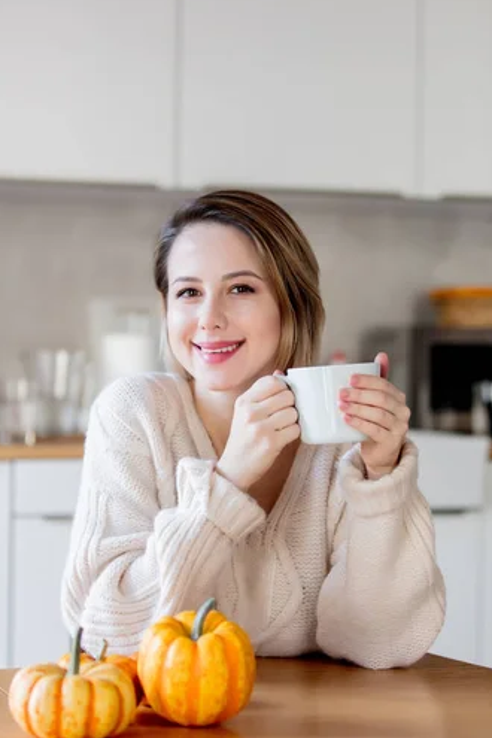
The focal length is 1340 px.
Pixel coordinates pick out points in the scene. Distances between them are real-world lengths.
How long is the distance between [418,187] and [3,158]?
1.08 m

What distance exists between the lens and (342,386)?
4.33 feet

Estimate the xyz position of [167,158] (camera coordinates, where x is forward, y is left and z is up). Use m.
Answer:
(3.34, 0.20, 0.53)

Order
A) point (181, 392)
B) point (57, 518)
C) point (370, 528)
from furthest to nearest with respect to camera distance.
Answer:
1. point (57, 518)
2. point (181, 392)
3. point (370, 528)

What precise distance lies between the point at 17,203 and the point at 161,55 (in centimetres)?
57

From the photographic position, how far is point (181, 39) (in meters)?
3.34

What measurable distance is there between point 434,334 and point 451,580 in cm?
67

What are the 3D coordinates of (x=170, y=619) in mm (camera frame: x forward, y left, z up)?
(1175, 66, -219)

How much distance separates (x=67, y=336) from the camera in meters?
3.61

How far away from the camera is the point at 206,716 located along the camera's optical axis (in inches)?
44.5

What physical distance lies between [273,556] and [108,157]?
189 cm

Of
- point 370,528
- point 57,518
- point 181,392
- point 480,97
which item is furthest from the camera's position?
point 480,97

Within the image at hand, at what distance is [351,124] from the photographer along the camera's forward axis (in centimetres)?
347

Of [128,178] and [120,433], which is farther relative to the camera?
[128,178]

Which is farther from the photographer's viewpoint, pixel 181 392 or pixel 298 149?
pixel 298 149

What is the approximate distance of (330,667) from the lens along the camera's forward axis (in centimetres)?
146

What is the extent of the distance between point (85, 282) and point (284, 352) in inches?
74.5

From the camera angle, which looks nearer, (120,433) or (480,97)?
(120,433)

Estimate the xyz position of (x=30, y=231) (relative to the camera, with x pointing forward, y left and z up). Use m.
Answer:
(3.57, 0.58, 0.37)

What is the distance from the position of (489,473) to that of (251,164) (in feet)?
3.20

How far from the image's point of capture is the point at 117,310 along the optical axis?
11.9 ft

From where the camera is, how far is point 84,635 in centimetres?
151

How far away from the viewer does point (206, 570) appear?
148 centimetres
